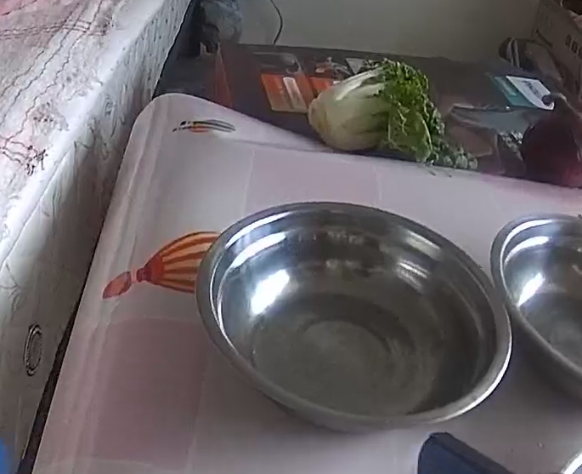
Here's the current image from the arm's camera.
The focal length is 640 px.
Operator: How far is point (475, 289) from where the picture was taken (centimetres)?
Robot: Around 35.7 centimetres.
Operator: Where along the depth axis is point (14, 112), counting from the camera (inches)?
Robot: Its depth is about 17.2 inches.
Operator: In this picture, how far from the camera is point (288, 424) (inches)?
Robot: Roughly 12.5 inches.
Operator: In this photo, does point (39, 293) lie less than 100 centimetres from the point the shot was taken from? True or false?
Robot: true
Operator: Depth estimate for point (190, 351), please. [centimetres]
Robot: Depth: 34.7 centimetres.
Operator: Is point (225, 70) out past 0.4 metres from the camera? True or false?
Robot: true
